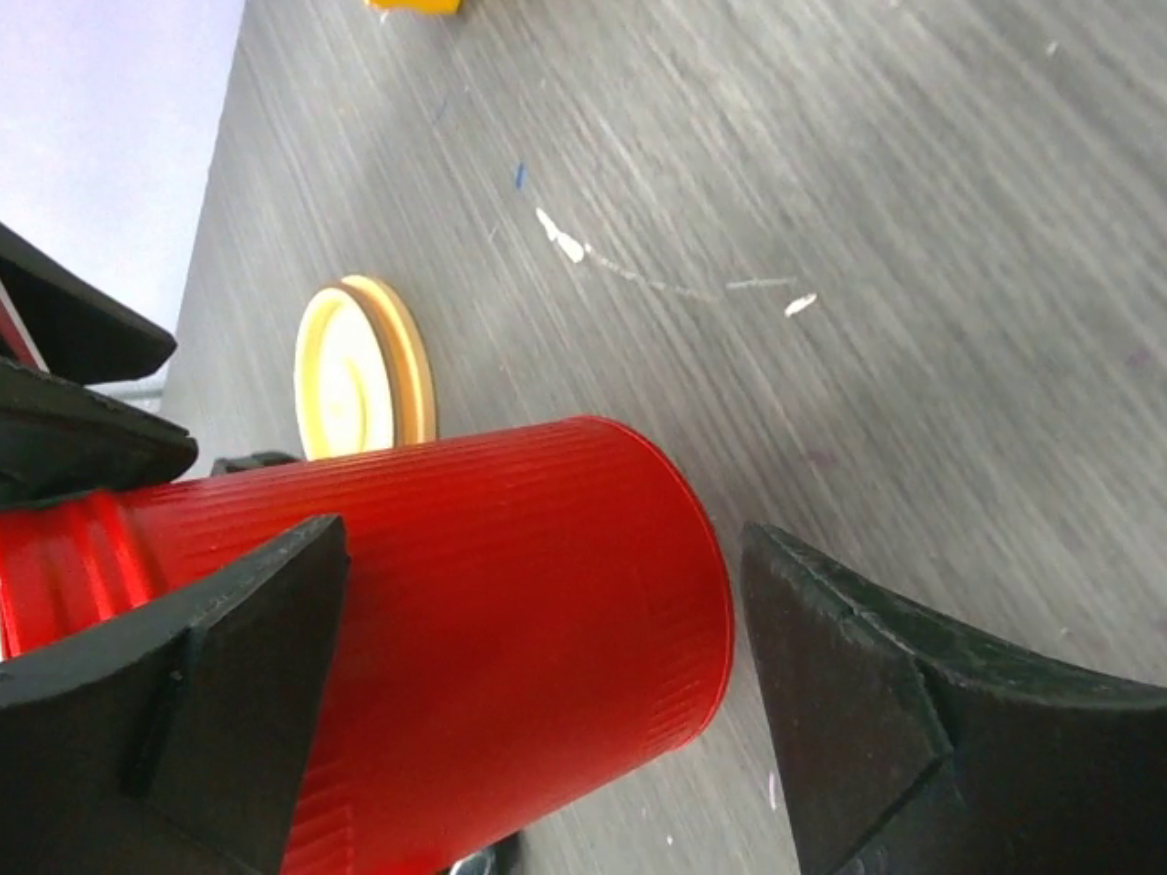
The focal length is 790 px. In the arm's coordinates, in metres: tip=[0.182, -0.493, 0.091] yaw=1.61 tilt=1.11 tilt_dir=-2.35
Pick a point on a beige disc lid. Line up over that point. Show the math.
Beige disc lid: pixel (360, 354)
Spot straight below the gripper: (779, 488)
Error right in the picture ≈ -0.207 m
Error up in the picture ≈ 0.023 m
Picture right, in the arm's axes = (cos(yaw), sin(yaw)) = (cos(1.61), sin(1.61)) = (-0.039, 0.999)
Picture up, in the arm's axes = (-sin(yaw), cos(yaw)) = (-0.999, -0.039)
Move = error right × picture right + error up × picture up = -0.207 × (-0.039, 0.999) + 0.023 × (-0.999, -0.039) = (-0.015, -0.208) m
New position = tip + move = (0.182, -0.493) + (-0.015, -0.208) = (0.167, -0.701) m
Length of the move = √((-0.015)² + (-0.208)²) = 0.209 m
Lined up to begin with (within 0.02 m)? 0.209 ≥ 0.02, so no
